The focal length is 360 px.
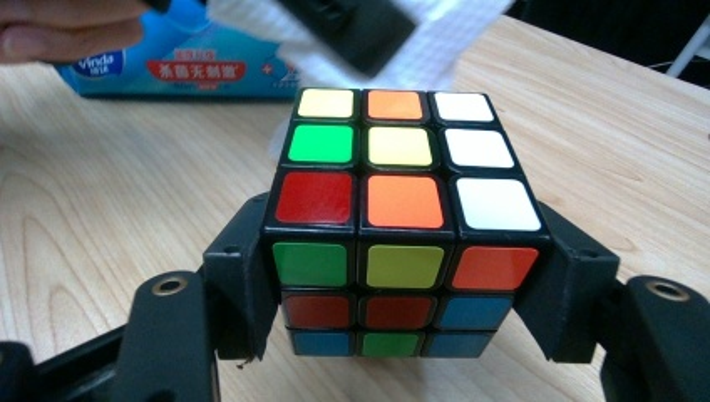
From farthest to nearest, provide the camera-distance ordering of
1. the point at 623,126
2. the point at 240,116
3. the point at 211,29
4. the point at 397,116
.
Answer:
the point at 623,126
the point at 240,116
the point at 211,29
the point at 397,116

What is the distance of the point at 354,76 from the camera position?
111 millimetres

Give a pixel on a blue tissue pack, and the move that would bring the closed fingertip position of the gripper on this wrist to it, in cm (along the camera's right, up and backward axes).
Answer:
(185, 64), offset (-11.4, 9.4, -11.3)

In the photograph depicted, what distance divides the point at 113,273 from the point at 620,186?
0.28 metres

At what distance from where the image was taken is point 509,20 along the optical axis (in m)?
0.41

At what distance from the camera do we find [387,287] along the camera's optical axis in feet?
0.26

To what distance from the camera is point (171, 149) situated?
0.21 m

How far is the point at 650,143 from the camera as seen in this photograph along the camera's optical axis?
255 millimetres

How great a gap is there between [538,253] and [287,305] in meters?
0.06

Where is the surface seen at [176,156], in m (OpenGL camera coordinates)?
(-0.103, 0.026, -0.210)

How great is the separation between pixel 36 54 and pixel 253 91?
4.98 inches

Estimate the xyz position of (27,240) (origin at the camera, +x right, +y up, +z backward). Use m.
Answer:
(-0.148, -0.017, -0.164)

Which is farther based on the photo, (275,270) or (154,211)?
(154,211)

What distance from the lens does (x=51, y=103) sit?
0.24 meters

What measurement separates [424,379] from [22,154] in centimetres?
24.1

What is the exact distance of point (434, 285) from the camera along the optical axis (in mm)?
78

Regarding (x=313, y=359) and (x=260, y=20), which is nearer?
(x=260, y=20)

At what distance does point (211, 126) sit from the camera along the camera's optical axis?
23.3 cm
